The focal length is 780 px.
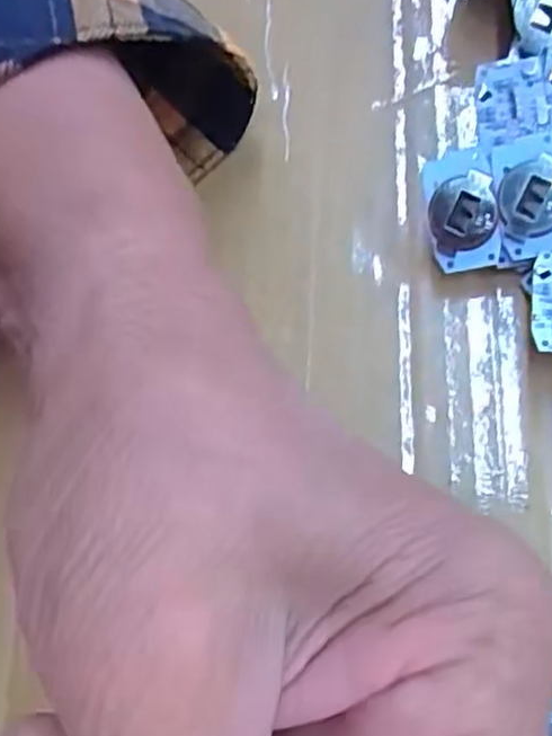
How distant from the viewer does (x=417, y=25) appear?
9.99 inches

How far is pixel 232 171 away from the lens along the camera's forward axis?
245 millimetres

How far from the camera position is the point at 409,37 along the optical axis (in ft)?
0.830

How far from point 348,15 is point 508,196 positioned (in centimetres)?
10.4

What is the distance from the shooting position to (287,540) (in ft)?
0.350

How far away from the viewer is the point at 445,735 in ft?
0.320

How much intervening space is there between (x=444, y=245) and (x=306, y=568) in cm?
12.5

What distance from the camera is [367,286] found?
0.733ft

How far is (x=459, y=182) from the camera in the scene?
203mm

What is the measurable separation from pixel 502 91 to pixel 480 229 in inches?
1.40

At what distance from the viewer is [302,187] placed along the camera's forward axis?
0.788ft

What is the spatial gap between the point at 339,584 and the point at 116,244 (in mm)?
75

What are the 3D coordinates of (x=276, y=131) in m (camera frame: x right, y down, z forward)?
(0.002, -0.071, 0.252)

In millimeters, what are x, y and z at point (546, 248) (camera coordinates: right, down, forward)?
(71, -31, 201)

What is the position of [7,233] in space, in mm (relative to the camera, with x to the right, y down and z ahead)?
(-48, -24, 159)

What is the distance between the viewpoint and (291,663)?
0.107 meters

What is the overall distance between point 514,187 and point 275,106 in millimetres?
89

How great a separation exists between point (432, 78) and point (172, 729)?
210 millimetres
